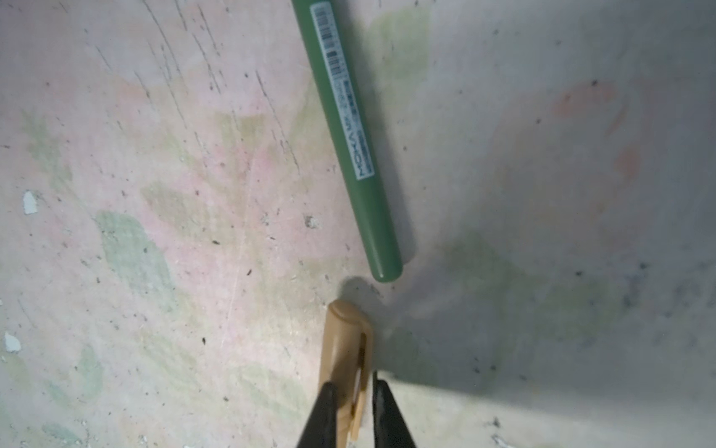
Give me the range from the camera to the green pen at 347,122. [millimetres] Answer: 79mm
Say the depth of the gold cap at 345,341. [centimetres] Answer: 9.6cm
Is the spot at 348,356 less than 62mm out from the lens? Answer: No
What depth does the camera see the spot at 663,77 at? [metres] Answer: 0.069m
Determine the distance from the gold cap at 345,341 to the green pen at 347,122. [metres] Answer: 0.066m
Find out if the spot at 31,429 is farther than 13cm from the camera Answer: Yes
